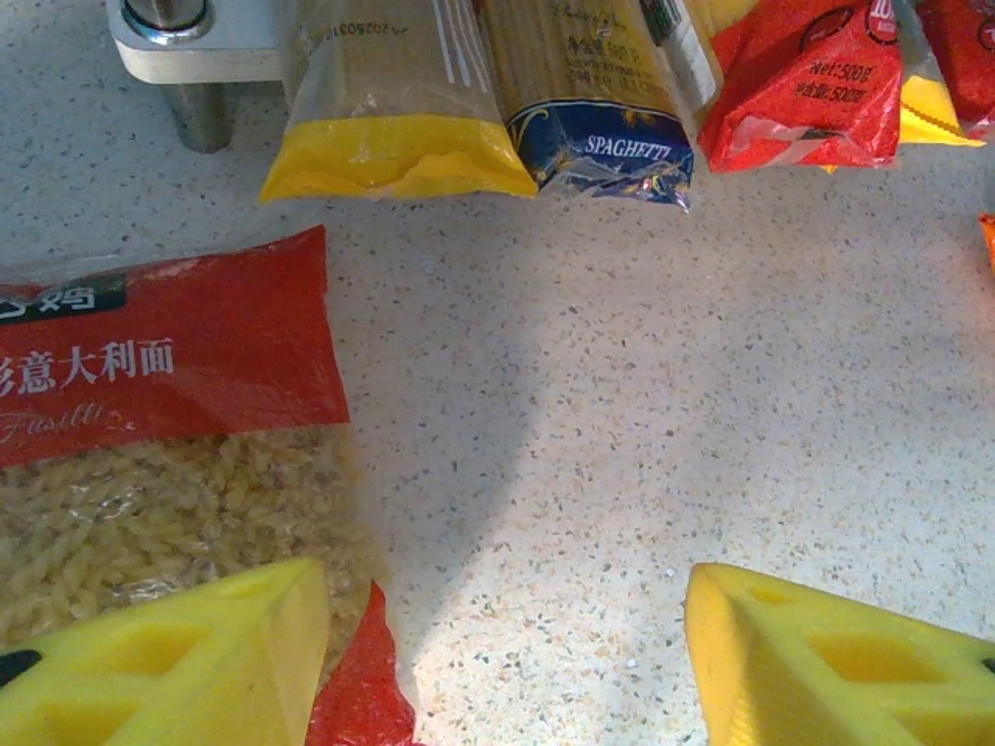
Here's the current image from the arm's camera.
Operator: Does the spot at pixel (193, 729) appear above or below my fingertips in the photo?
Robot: below
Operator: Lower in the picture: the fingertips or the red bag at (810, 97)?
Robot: the fingertips
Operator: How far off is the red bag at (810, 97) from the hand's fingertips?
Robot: 0.221 m
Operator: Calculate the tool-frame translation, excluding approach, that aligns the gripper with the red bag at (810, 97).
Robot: right: 0.112 m / up: 0.063 m
